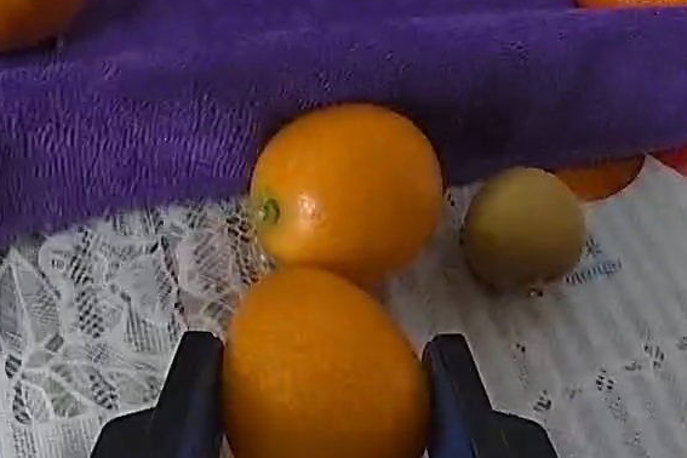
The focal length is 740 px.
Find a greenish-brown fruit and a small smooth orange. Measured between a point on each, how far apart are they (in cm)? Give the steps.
Greenish-brown fruit: at (522, 225), depth: about 13.7 cm
Small smooth orange: at (325, 405), depth: about 9.9 cm
Difference across the image: about 4.3 cm
Depth difference = 13.7 - 9.9 = 3.8 cm
Total distance = sqrt(difference across the image^2 + depth difference^2) = sqrt(4.3^2 + 3.8^2) = 5.7 cm
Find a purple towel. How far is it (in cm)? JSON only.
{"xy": [152, 75], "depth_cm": 12.1}
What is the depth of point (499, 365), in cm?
13.8
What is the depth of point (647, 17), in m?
0.159
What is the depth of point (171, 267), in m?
0.140
